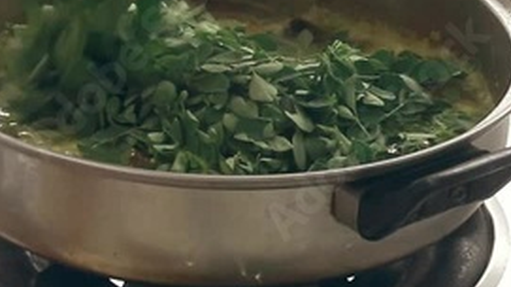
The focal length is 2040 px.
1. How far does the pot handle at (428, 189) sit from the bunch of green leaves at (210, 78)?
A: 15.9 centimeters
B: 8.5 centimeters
A: 15.9 centimeters
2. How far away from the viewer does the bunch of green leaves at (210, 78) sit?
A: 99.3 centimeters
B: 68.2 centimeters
A: 99.3 centimeters
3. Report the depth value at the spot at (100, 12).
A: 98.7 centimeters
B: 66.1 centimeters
A: 98.7 centimeters
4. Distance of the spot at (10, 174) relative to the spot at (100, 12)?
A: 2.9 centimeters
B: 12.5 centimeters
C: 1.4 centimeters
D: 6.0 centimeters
B: 12.5 centimeters
